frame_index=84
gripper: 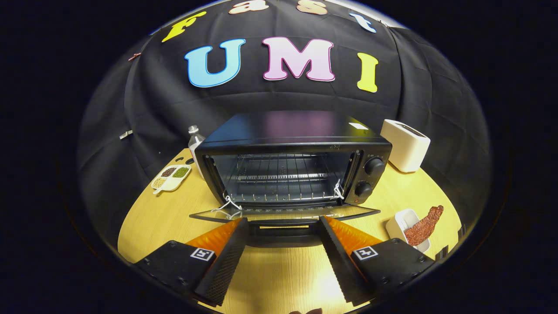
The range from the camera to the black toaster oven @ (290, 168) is 409 mm.
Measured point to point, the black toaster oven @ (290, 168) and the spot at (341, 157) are 171 mm apart.
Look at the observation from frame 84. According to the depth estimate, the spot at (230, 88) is 568 mm from the camera.
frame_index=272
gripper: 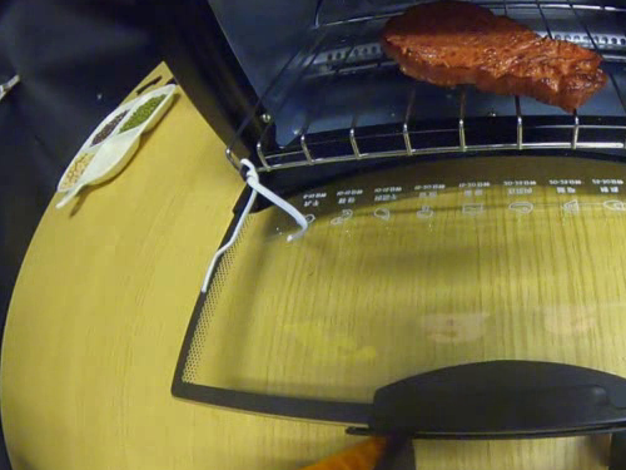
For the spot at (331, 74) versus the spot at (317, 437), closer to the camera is the spot at (317, 437).
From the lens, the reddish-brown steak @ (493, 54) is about 148 mm away.
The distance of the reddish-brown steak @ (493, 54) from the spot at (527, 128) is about 41 mm.
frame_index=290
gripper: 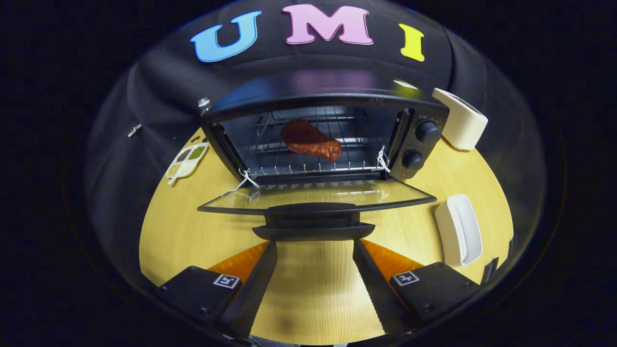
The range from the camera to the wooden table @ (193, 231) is 249 mm.
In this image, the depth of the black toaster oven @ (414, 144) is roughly 192 mm.
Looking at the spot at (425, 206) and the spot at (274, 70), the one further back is the spot at (274, 70).
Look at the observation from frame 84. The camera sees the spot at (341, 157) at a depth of 272 mm.
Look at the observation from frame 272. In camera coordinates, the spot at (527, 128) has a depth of 155 mm.
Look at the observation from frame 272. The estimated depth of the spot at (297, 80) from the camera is 254 mm.
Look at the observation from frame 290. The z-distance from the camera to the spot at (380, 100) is 140 mm.
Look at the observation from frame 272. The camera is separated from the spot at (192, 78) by 177 mm.
